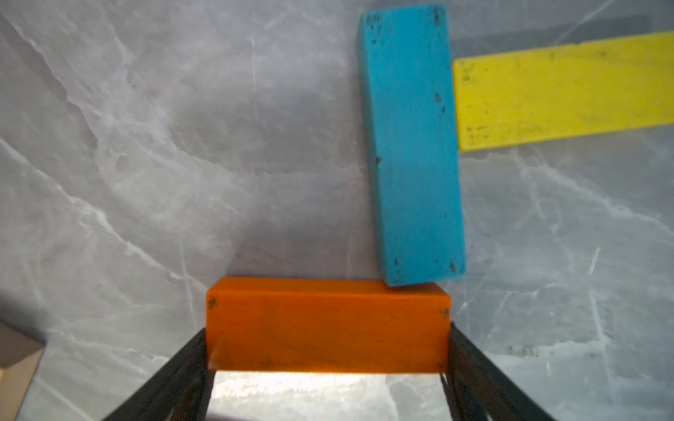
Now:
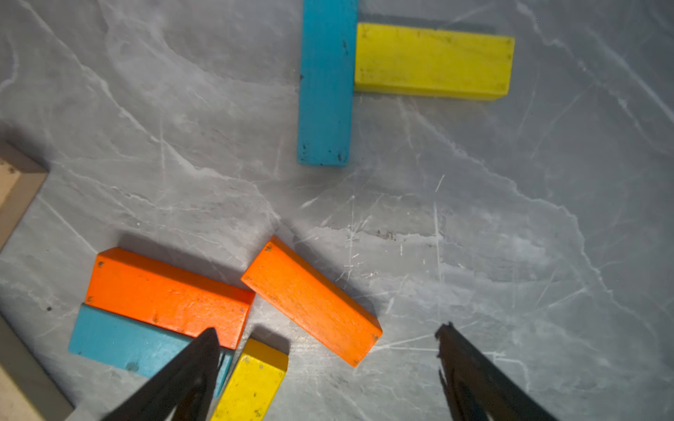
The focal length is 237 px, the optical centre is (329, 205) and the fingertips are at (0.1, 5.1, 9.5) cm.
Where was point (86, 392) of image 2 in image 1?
out of view
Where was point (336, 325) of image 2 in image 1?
out of view
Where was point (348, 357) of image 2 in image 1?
out of view
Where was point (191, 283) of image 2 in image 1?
out of view
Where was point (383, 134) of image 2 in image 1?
[497, 206]
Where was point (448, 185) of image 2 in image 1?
[608, 261]
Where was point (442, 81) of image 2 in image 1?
[599, 119]
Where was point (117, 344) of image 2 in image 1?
out of view
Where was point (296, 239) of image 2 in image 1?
[390, 378]
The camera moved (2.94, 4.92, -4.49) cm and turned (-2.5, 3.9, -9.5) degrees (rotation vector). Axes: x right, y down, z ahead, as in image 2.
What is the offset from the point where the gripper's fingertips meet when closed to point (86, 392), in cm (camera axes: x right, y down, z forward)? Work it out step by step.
Same point in image 1: out of view, so can't triangulate
Depth ≈ 15.8 cm
Right of the camera ≈ -16.3 cm
Down from the camera ≈ 11.7 cm
From the fingertips = (right, down, depth) - fingertips = (-16.3, 11.7, 15.8) - (0.1, 5.1, 9.5) = (-16.4, 6.6, 6.3) cm
If I closed now, would that point be between the fingertips? no
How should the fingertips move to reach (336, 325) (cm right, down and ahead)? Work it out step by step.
Same point in image 1: out of view, so can't triangulate
Depth ≈ 14.7 cm
Right of the camera ≈ 0.4 cm
Down from the camera ≈ 7.0 cm
From the fingertips = (right, down, depth) - fingertips = (0.4, 7.0, 14.7) - (0.1, 5.1, 9.5) = (0.3, 1.9, 5.2) cm
If I closed now, would that point be between the fingertips? no
